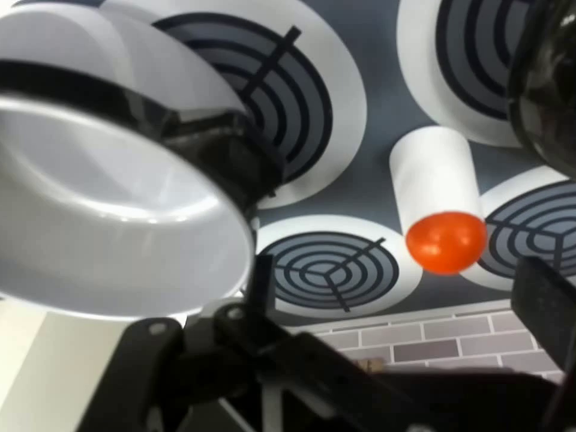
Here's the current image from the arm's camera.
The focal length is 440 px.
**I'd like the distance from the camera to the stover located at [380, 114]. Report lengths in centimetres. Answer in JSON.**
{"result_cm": 17.9}

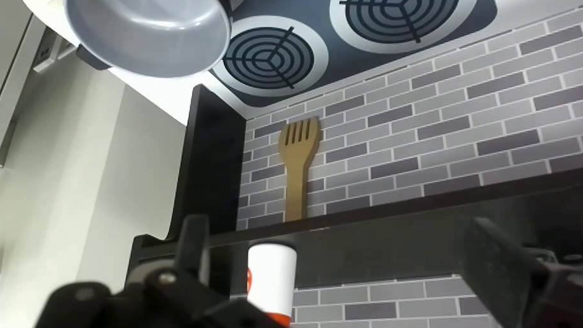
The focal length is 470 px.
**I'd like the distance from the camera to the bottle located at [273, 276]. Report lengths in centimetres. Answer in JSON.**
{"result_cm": 31.1}

